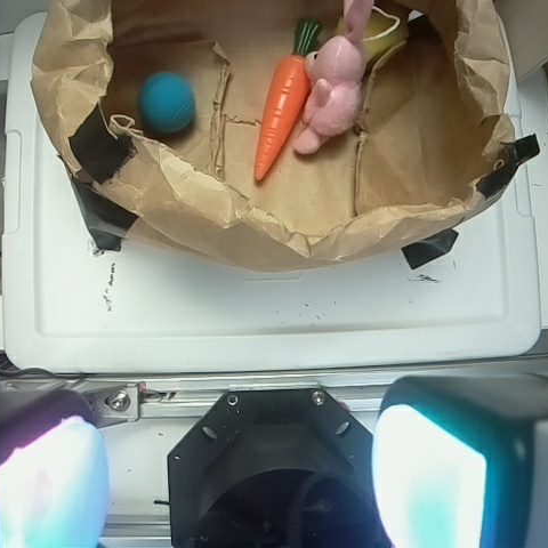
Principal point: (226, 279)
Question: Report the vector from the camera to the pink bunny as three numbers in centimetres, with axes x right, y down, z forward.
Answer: (7.2, -13.0, 24.6)

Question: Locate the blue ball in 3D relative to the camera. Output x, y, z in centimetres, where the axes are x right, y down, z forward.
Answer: (-4.1, -12.2, 25.5)

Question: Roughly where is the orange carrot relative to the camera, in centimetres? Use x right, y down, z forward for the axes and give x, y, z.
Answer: (3.8, -12.2, 27.0)

